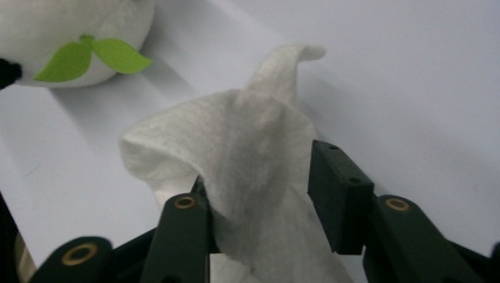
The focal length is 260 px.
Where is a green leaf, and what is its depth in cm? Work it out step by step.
Location: (89, 56)
Endpoints: (51, 82), (92, 40)
Size in pixels = √((92 - 51)² + (82 - 40)²) = 59 px
Actual size ≈ 3.4 cm
Distance = focal length × actual size / size in pixels = 260 × 3.4 / 59 = 15.0 cm
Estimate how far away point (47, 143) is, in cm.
19.1
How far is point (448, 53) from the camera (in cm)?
14.6
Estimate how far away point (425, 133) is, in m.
0.135
